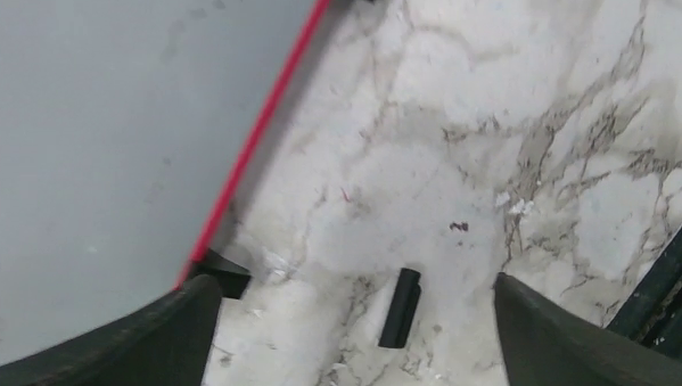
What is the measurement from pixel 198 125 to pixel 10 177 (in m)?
0.065

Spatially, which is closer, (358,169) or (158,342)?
(158,342)

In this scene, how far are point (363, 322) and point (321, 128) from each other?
10.2cm

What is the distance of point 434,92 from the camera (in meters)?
0.252

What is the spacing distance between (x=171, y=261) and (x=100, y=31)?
9.7cm

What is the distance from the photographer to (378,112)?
0.254m

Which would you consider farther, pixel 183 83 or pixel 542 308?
pixel 183 83

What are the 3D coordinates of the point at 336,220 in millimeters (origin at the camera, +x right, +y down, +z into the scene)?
(-2, 14, 252)

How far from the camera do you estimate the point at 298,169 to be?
0.255 metres

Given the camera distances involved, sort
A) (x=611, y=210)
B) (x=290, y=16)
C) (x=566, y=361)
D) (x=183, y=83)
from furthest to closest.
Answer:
(x=611, y=210), (x=290, y=16), (x=183, y=83), (x=566, y=361)

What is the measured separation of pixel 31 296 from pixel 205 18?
0.119 metres

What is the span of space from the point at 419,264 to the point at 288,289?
0.223 ft

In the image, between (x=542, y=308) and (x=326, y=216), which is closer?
(x=542, y=308)

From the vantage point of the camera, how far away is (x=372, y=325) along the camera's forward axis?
24.8 cm

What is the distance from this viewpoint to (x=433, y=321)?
24.6 cm

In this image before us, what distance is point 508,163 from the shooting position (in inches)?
9.77

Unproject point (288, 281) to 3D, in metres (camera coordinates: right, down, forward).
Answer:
(-0.026, 0.045, 0.252)

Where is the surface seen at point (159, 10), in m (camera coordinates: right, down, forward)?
(-0.062, -0.063, 0.179)

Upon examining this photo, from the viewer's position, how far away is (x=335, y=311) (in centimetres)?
25.0

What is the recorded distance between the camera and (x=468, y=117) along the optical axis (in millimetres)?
251

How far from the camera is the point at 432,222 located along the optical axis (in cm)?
24.9

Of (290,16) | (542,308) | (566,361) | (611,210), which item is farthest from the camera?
(611,210)

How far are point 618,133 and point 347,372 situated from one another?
0.186 meters
